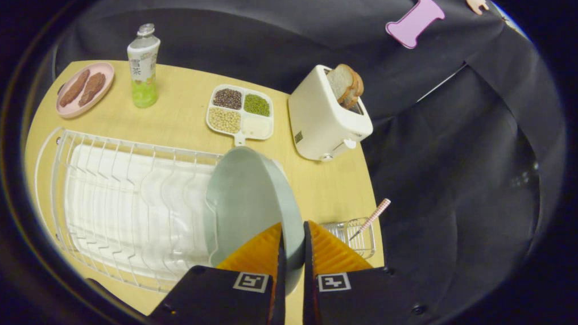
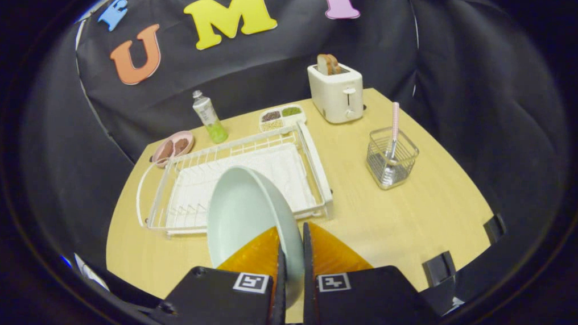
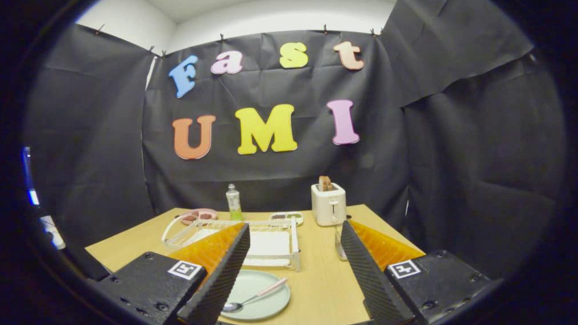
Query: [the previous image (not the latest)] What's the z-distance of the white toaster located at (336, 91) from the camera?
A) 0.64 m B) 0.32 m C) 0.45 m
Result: C
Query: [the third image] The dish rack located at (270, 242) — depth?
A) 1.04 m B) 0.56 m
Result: B
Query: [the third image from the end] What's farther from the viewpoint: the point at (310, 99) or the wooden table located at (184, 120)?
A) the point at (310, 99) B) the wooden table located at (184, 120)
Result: A
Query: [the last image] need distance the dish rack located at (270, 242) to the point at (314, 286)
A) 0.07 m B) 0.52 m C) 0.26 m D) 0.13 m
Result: C
